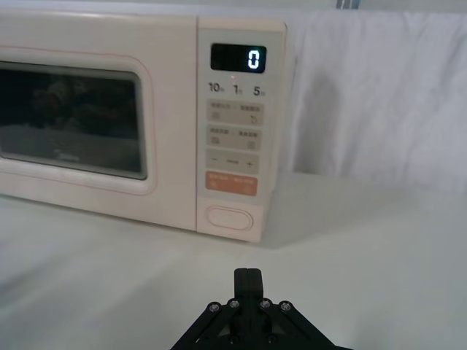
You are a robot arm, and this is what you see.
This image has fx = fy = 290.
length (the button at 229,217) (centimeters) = 5.5
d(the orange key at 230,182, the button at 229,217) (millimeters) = 46
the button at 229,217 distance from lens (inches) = 13.4
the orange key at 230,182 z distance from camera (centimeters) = 31.9
